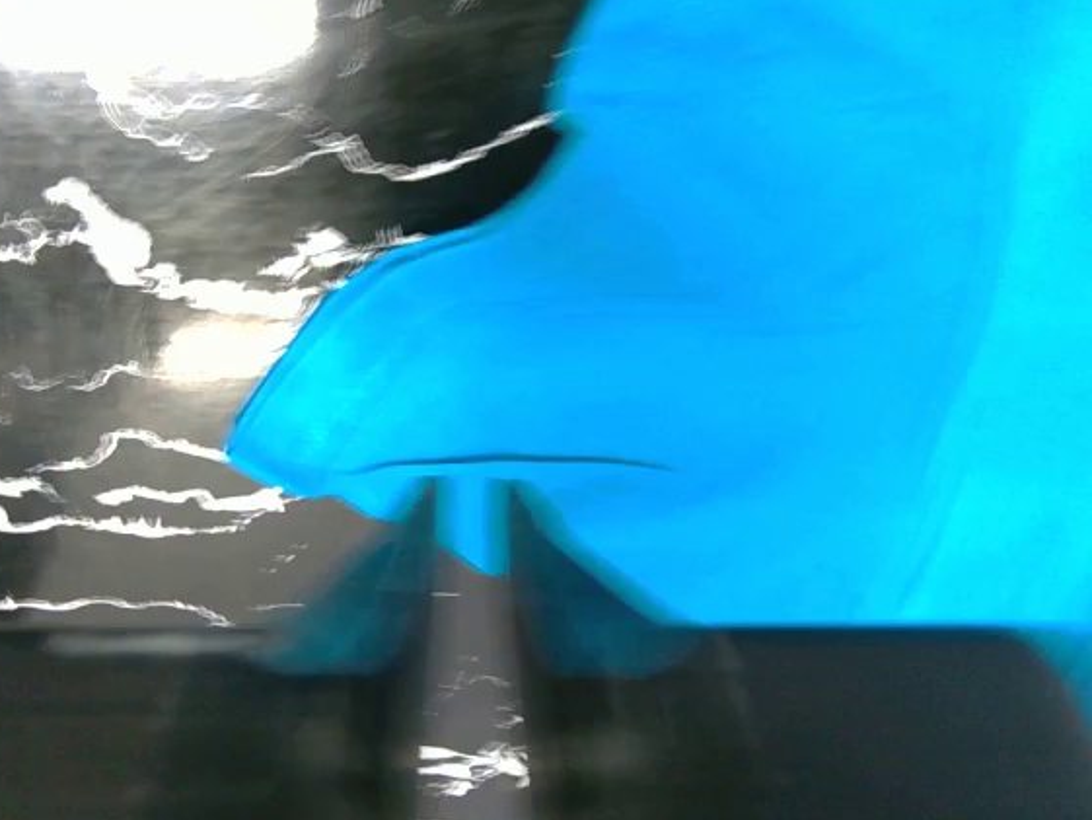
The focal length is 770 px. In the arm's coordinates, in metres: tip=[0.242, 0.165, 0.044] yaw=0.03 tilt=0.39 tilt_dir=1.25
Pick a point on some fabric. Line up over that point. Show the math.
Fabric: pixel (769, 335)
Spot straight below the gripper: (448, 405)
Error right in the image ~ 0.076 m
Error up in the image ~ 0.014 m
Image right, in the arm's axes = (cos(yaw), sin(yaw)) = (cos(0.03), sin(0.03)) = (1.000, 0.030)
Image up, in the arm's axes = (-sin(yaw), cos(yaw)) = (-0.030, 1.000)
Move = error right * image right + error up * image up = 0.076 * (1.000, 0.030) + 0.014 * (-0.030, 1.000) = (0.076, 0.016) m
New position = tip + move = (0.242, 0.165) + (0.076, 0.016) = (0.318, 0.181) m
Length of the move = sqrt(0.076**2 + 0.016**2) = 0.078 m
Lined up before moving (within 0.02 m)? 0.078 >= 0.02, so no
